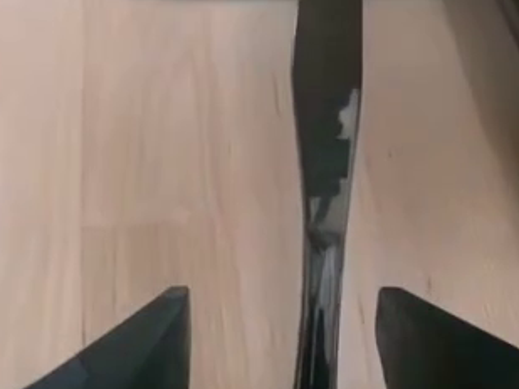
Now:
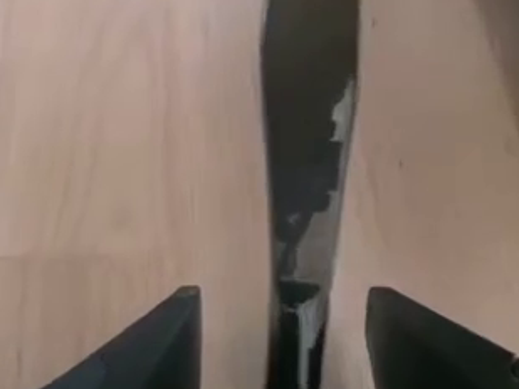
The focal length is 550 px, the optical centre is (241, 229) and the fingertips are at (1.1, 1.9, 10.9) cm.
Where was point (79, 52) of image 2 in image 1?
[142, 74]
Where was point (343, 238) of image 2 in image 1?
[351, 215]
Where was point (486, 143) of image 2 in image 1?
[459, 143]
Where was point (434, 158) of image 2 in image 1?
[418, 152]
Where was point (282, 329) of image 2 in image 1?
[312, 269]
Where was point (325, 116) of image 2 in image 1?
[333, 118]
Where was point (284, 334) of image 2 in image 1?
[313, 274]
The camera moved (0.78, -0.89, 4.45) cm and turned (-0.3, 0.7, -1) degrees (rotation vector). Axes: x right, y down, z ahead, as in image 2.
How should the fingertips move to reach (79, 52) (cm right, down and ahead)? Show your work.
Match in image 1: (142, 74)
Lens distortion: small
Corrected for the turn = (142, 74) rotated by (0.3, -0.7, 1) degrees = (138, 69)
Parallax in x = 138 - 79 = 59 px
Pixels from centre = 138 - 241 = -103 px
Depth = (focal length * move right - pixels from centre * move ahead) / parallax = (550 * 0.78 - (-103) * 4.45) / 59 = (429 - (-458.35)) / 59 = 887.35 / 59 = 15.0 cm
Right of the camera = (x - centre x) * depth / focal length = (79 - 241) * 15.0 / 550 = -4.4 cm
Down from the camera = (y - centre y) * depth / focal length = (52 - 229) * 15.0 / 550 = -4.8 cm
Offset = (right, down, depth) - fingertips = (-4.4, -4.8, 15.0) - (1.1, 1.9, 10.9) = (-5.5, -6.7, 4.1) cm
Is that point where the fingertips would close? no
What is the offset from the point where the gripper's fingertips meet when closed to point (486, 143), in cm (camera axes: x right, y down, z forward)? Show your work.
Match in image 1: (459, 143)
Lens distortion: small
Corrected for the turn = (459, 143) rotated by (0.3, -0.7, 1) degrees = (453, 144)
Parallax in x = 453 - 486 = -33 px
Pixels from centre = 453 - 241 = 212 px
Depth = (focal length * move right - pixels from centre * move ahead) / parallax = (550 * 0.78 - 212 * 4.45) / (-33) = (429 - 943.4) / (-33) = -514.4 / (-33) = 15.6 cm
Right of the camera = (x - centre x) * depth / focal length = (486 - 241) * 15.6 / 550 = 6.9 cm
Down from the camera = (y - centre y) * depth / focal length = (143 - 229) * 15.6 / 550 = -2.4 cm
Offset = (right, down, depth) - fingertips = (6.9, -2.4, 15.6) - (1.1, 1.9, 10.9) = (5.8, -4.3, 4.7) cm
Is that point where the fingertips would close? no
